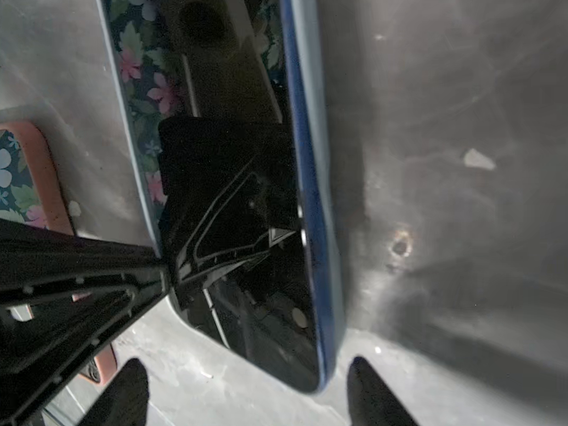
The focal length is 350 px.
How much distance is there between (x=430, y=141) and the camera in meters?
0.086

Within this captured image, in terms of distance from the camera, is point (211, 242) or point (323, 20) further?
point (211, 242)

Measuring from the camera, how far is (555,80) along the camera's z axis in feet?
0.236

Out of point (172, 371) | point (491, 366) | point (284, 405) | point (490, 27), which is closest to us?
point (490, 27)

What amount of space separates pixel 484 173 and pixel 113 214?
144 millimetres

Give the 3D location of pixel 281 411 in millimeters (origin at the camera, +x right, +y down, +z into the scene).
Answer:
(-2, 73, 150)

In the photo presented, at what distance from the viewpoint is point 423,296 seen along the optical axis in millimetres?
102

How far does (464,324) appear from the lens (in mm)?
100

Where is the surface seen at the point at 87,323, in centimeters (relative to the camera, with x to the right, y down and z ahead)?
(-7.4, 3.9, 12.9)

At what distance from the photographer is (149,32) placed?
0.100 meters

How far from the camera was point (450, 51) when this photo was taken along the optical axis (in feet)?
0.252

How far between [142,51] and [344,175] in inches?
2.78

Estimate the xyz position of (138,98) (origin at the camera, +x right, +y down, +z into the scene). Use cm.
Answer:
(-4.6, -3.5, 10.5)

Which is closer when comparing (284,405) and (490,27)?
(490,27)

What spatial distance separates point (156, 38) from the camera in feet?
0.333

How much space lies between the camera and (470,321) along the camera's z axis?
0.326ft

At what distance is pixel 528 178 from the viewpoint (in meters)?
0.081

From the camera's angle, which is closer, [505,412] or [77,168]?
[505,412]

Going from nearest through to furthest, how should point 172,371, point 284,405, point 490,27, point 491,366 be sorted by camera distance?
point 490,27
point 491,366
point 284,405
point 172,371

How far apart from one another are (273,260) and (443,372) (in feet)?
0.177

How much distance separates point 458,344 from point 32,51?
19.4 centimetres

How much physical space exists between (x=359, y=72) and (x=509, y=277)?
57 mm

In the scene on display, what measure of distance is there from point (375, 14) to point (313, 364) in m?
0.090
